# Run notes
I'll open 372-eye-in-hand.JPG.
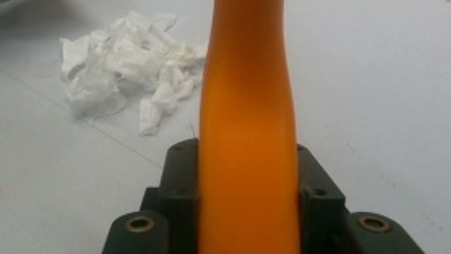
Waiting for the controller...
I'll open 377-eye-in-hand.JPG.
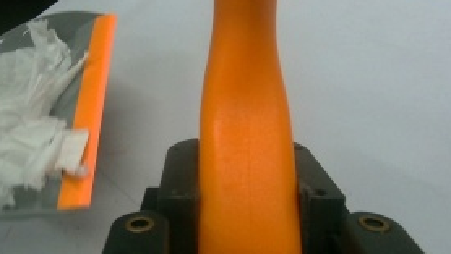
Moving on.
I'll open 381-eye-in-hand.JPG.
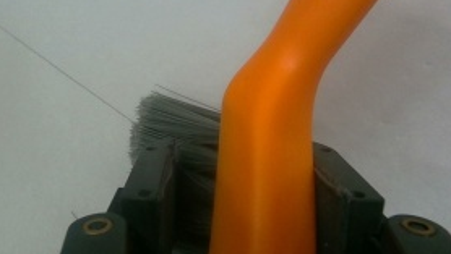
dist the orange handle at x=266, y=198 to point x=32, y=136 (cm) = 14
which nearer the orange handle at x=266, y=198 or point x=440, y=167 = orange handle at x=266, y=198
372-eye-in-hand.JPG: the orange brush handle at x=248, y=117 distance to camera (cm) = 9
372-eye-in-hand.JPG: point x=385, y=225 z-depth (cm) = 7
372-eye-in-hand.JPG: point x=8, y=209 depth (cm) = 25
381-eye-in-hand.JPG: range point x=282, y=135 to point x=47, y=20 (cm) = 17
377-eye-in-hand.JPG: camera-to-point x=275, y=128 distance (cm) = 9
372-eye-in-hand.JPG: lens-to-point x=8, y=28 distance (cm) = 43
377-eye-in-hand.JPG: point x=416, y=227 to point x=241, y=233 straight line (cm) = 16
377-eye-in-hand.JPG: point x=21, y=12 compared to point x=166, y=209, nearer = point x=166, y=209
